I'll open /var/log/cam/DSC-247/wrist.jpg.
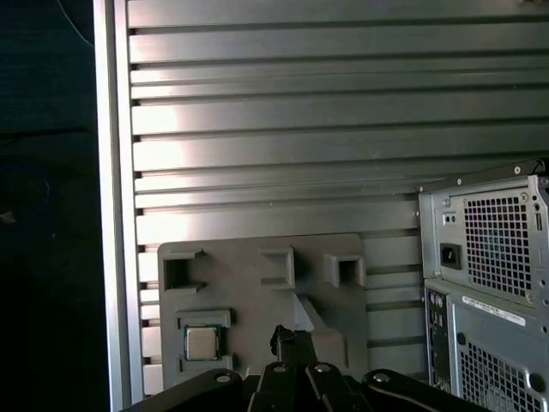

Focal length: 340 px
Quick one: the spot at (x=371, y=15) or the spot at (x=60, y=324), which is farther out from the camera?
the spot at (x=60, y=324)
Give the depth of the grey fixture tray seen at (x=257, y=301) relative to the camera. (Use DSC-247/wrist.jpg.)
approximately 14.2 in
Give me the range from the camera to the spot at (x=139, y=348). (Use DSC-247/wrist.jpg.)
approximately 14.2 in
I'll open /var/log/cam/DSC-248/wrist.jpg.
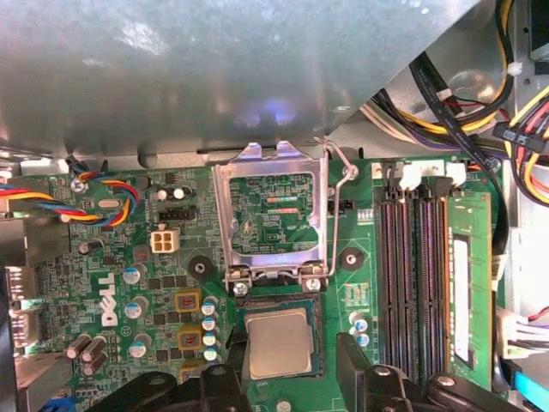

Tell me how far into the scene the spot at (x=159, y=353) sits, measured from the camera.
approximately 6.7 in
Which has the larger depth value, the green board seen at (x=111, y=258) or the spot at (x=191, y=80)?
the green board seen at (x=111, y=258)
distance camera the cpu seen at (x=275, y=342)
approximately 6.5 in
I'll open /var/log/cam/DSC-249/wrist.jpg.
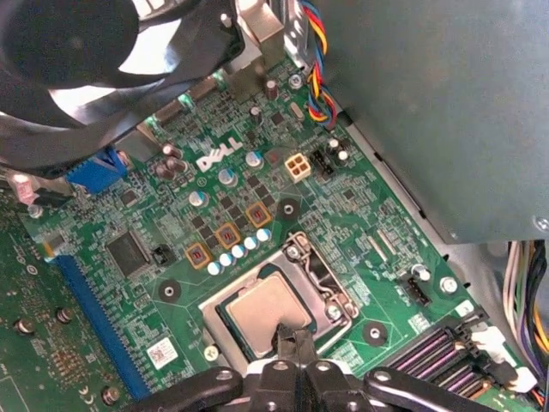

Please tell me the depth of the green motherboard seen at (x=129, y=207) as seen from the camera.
approximately 7.3 in
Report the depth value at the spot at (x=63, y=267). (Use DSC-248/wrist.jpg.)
approximately 6.6 in
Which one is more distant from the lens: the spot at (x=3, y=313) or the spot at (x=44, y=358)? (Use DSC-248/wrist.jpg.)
the spot at (x=44, y=358)
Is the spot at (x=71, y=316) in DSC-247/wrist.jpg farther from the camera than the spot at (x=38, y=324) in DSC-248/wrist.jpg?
yes
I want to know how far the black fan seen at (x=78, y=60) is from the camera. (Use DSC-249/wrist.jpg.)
approximately 3.8 in
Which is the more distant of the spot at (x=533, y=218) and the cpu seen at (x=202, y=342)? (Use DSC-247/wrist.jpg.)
the cpu seen at (x=202, y=342)
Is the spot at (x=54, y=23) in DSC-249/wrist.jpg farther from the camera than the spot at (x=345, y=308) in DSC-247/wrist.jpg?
no
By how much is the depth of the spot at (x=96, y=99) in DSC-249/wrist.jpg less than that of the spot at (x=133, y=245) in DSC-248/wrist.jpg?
1.4 in
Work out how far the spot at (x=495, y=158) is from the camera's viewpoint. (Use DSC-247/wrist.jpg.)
approximately 15.1 in
